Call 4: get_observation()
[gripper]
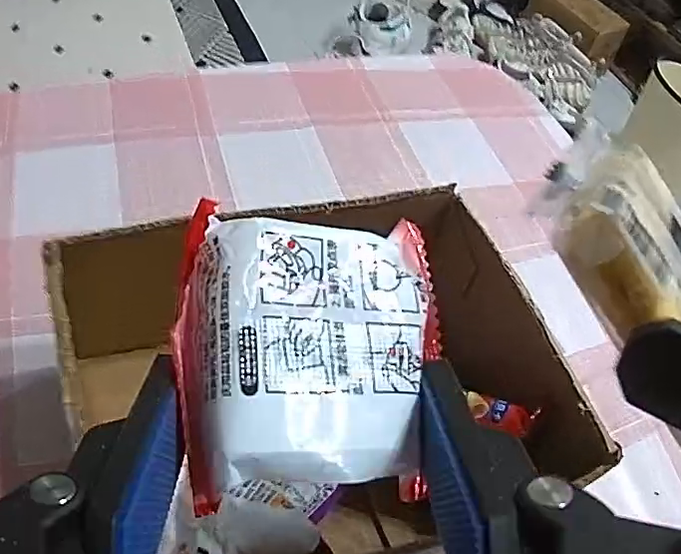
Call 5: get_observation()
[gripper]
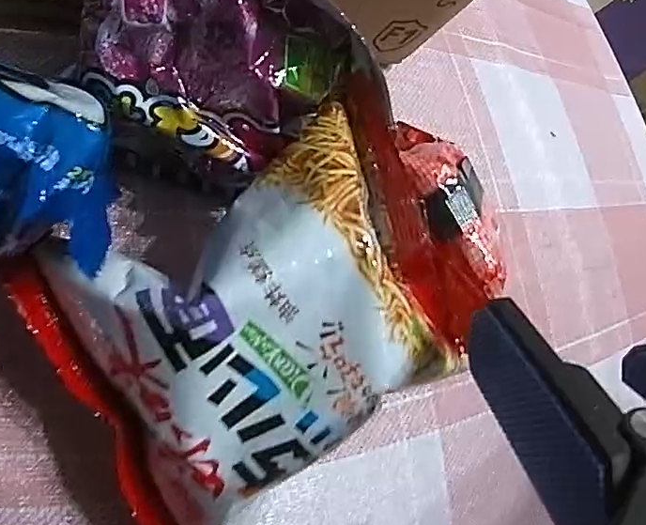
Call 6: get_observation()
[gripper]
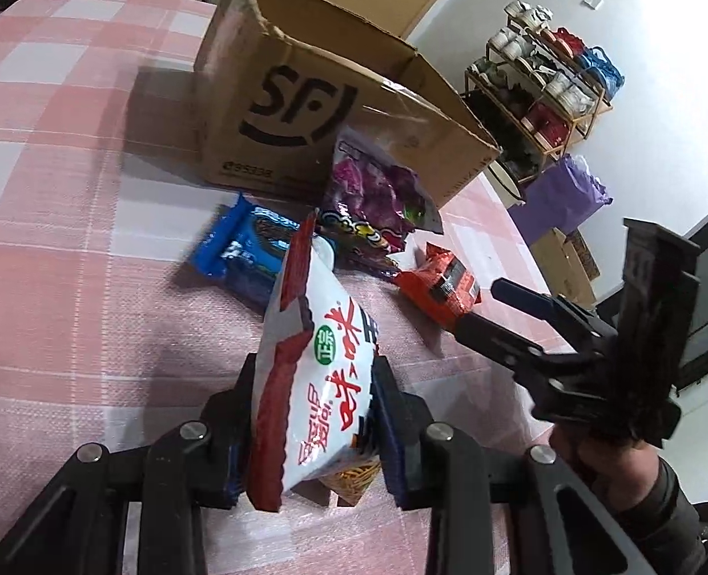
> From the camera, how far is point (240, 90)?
173 mm
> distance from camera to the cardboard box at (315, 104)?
197 mm
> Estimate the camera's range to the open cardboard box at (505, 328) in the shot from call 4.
347 mm
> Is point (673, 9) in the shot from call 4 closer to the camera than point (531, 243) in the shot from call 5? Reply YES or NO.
NO
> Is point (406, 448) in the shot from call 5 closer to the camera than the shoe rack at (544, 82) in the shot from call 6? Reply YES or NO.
YES
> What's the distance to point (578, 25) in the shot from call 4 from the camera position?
1935 mm
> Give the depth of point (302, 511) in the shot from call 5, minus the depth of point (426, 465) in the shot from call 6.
93 mm
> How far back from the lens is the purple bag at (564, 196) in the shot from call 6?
1747 mm
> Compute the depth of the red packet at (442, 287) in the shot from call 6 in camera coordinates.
250 mm
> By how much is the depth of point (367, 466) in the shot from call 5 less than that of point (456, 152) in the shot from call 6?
78 mm
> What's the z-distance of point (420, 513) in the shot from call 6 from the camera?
187 mm
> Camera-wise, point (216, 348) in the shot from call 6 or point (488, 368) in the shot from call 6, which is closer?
Point (216, 348) in the shot from call 6
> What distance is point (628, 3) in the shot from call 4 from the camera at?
2047 mm
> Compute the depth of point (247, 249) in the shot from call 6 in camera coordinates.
181 mm
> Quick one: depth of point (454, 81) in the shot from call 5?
262 mm
